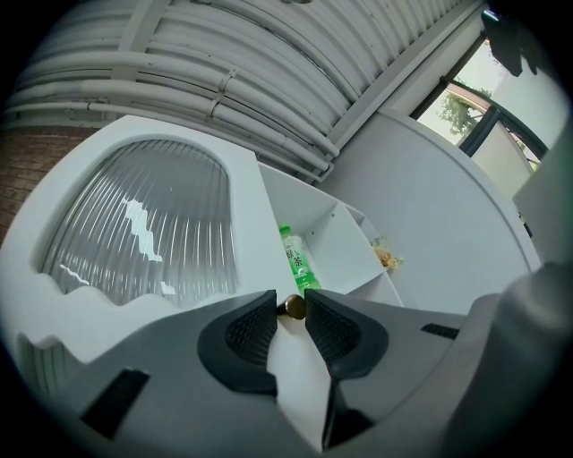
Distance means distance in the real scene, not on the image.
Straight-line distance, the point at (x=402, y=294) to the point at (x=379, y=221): 0.552 meters.
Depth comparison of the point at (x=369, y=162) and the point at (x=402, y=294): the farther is the point at (x=369, y=162).
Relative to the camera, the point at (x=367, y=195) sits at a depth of 1.016 meters.
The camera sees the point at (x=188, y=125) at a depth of 0.580 meters.
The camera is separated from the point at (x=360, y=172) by 1.088 meters.
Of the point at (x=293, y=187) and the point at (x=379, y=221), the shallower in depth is the point at (x=293, y=187).
